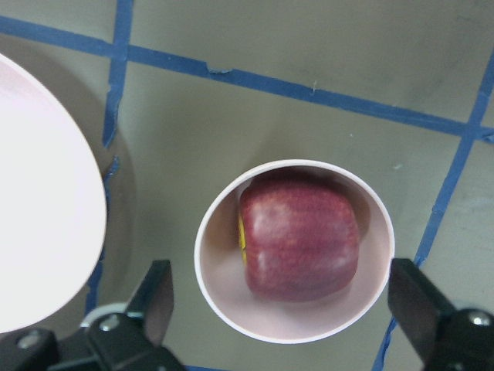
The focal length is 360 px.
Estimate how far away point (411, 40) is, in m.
0.233
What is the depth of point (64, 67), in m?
0.224
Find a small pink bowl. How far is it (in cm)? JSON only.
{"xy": [279, 322], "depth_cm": 24.1}
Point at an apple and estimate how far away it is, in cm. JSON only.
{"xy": [299, 227], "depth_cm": 20.2}
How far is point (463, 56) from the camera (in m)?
0.238
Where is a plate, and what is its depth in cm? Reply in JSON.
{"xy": [52, 191], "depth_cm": 24.1}
